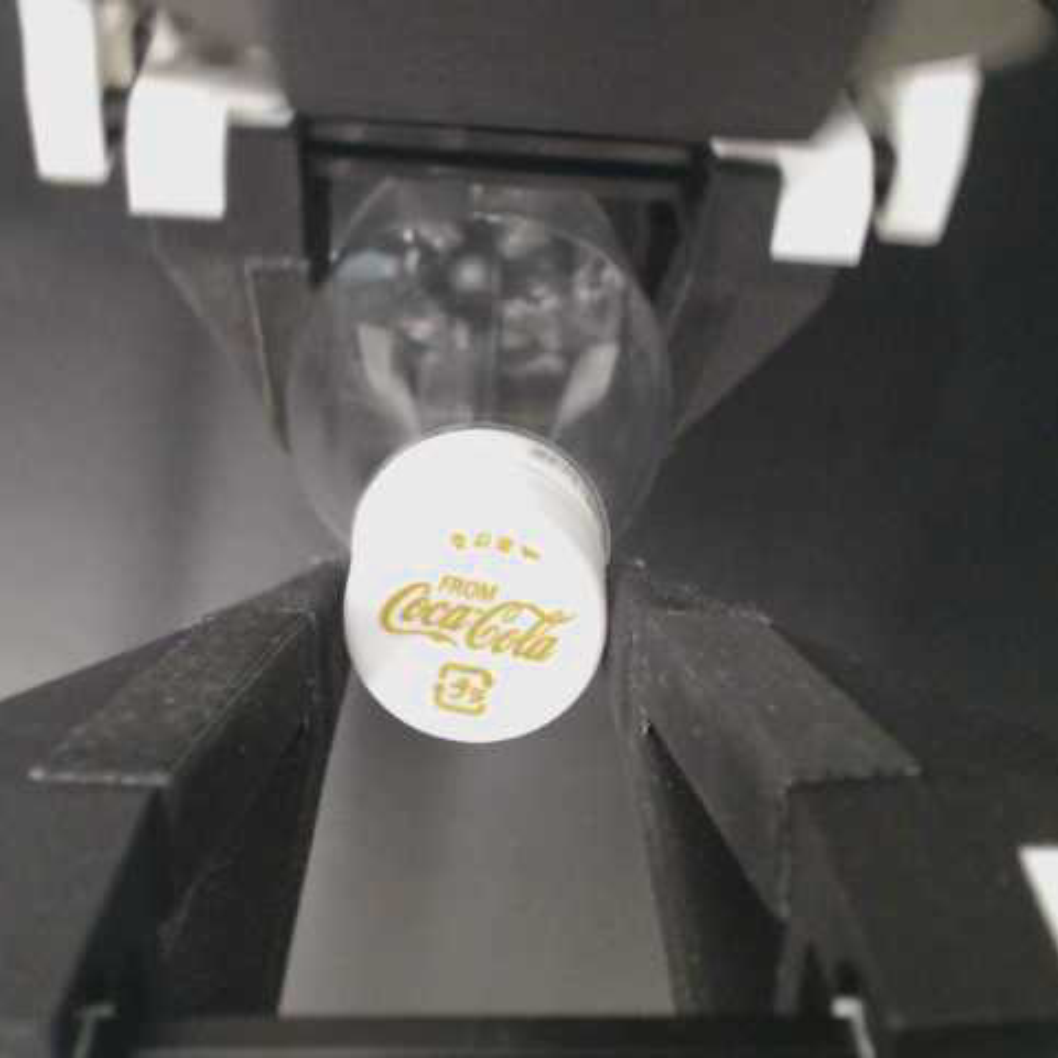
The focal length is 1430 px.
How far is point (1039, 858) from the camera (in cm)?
7.9
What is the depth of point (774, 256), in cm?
24.4
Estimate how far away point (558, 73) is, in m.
0.142
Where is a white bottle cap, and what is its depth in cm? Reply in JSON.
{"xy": [477, 583], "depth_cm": 15.6}
